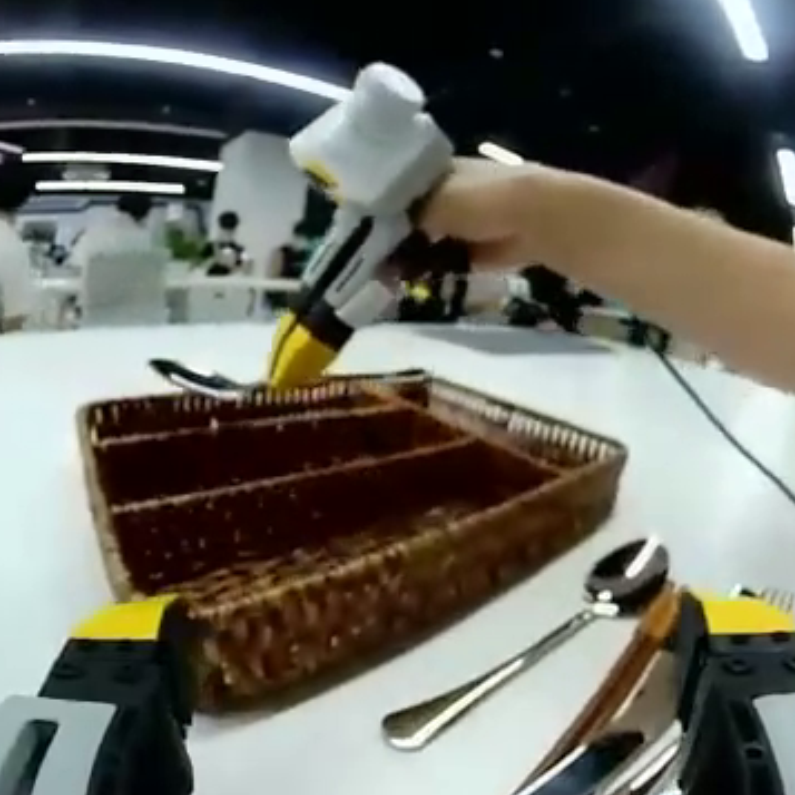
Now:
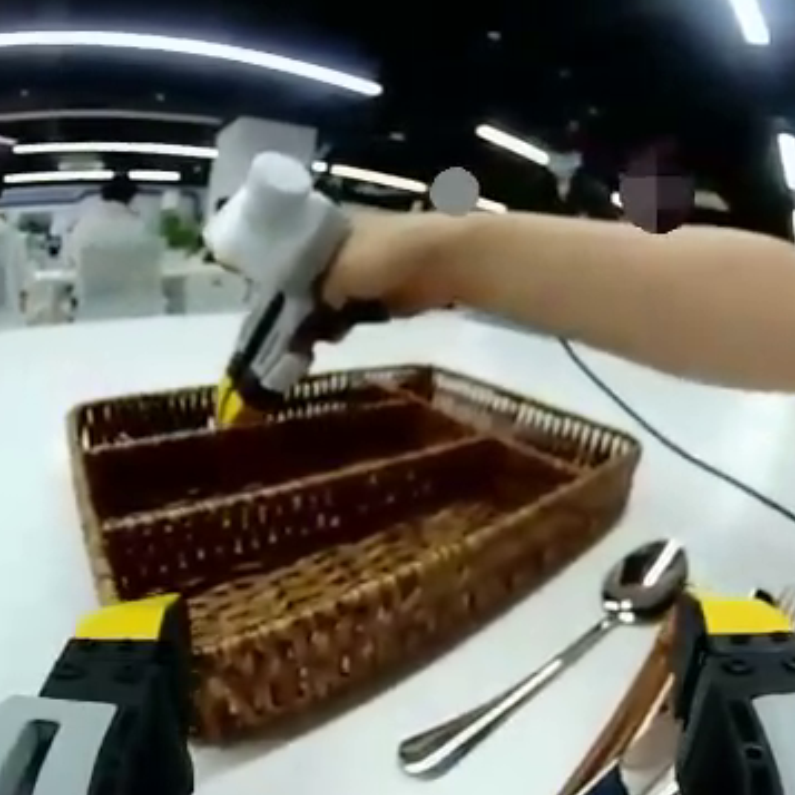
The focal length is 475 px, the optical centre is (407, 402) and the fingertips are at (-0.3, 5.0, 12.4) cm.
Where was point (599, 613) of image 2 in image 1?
[580, 604]
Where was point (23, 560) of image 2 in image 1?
[27, 551]
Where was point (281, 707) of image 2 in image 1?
[272, 679]
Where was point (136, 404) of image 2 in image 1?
[143, 404]
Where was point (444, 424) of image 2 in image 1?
[435, 427]
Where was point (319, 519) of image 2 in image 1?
[314, 513]
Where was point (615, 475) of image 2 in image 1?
[600, 476]
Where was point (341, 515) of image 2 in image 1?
[335, 509]
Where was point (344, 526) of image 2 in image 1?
[337, 519]
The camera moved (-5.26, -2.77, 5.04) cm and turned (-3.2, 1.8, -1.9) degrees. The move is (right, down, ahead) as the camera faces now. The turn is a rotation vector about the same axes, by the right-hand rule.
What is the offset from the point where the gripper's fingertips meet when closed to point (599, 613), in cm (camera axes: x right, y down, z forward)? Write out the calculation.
Same point in image 1: (580, 604)
Lens distortion: too large to triangulate
Depth: about 21.2 cm
Right of the camera: about 9.9 cm
Down from the camera: about 10.9 cm
From the fingertips = (right, down, depth) - fingertips = (9.9, 10.9, 21.2) - (-0.3, 5.0, 12.4) = (10.2, 5.9, 8.8) cm
Between the fingers? no
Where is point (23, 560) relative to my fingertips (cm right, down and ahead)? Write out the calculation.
Same point in image 1: (27, 551)
Lens distortion: too large to triangulate
Depth: about 18.1 cm
Right of the camera: about -20.6 cm
Down from the camera: about 8.5 cm
From the fingertips = (right, down, depth) - fingertips = (-20.6, 8.5, 18.1) - (-0.3, 5.0, 12.4) = (-20.3, 3.5, 5.7) cm
Between the fingers? no
